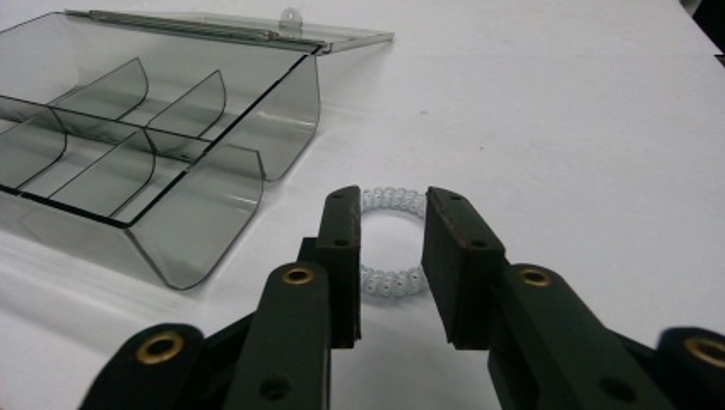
From where the picture was taken, the spot at pixel (x=395, y=89) is about 23.4 cm away.
The distance from the camera to the spot at pixel (x=452, y=371) is 11.3 cm.
Taking depth into account, the spot at pixel (x=337, y=241) and the spot at pixel (x=395, y=89) are 17.9 cm apart.
Comparing how far the spot at pixel (x=96, y=36) and the spot at pixel (x=337, y=241) are from the camera, the nearer is the spot at pixel (x=337, y=241).
From where the picture was taken, the spot at pixel (x=385, y=282) is about 13.4 cm away.
The distance between the lens and the spot at pixel (x=70, y=251) is 14.3 cm.
The depth of the spot at pixel (x=91, y=315) is 13.0 cm.
